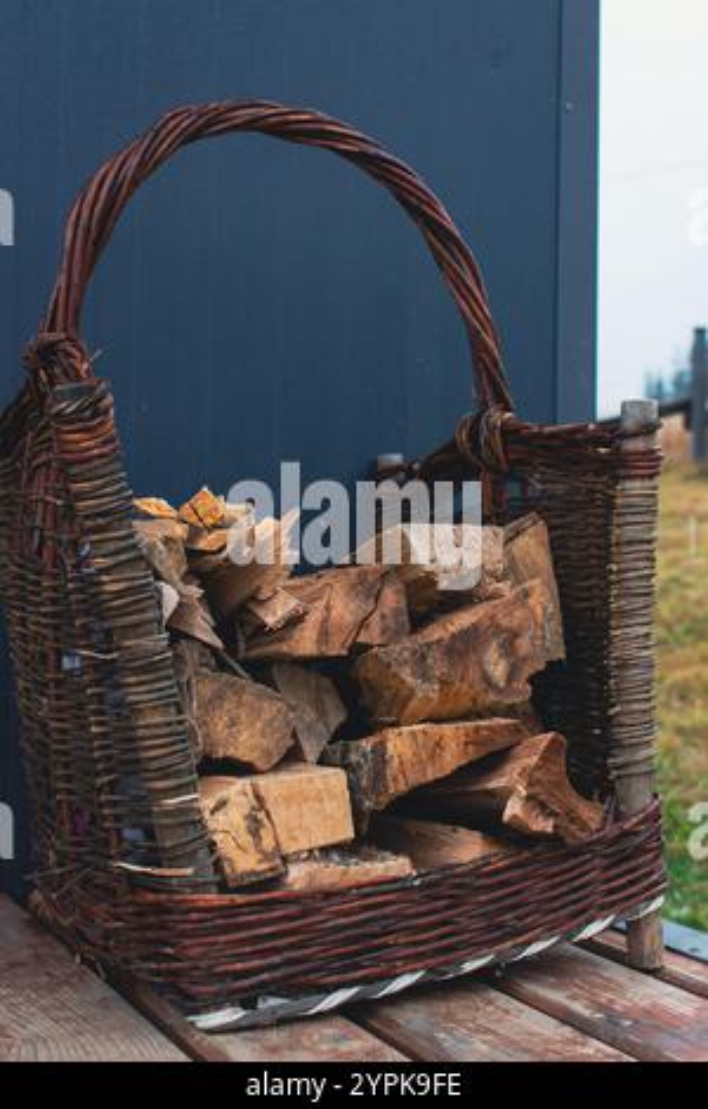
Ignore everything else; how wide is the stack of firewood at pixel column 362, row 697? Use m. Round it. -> roughly 0.3 meters
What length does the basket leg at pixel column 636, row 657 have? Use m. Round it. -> roughly 0.5 meters
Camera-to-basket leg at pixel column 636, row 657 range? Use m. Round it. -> roughly 1.9 meters
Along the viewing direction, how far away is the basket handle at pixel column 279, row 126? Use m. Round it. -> roughly 1.9 meters
